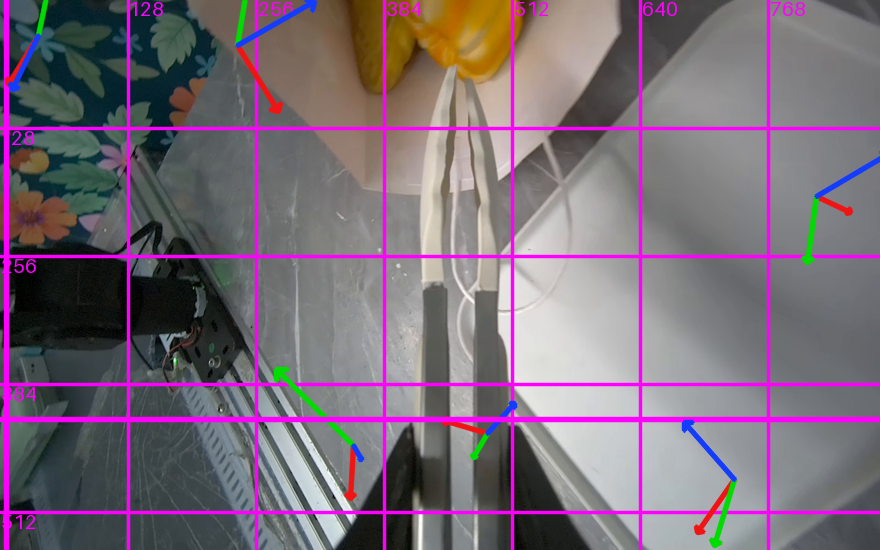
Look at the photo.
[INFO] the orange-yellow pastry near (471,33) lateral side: right
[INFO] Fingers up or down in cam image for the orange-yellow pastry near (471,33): up
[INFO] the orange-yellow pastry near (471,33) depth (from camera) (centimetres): 20.8
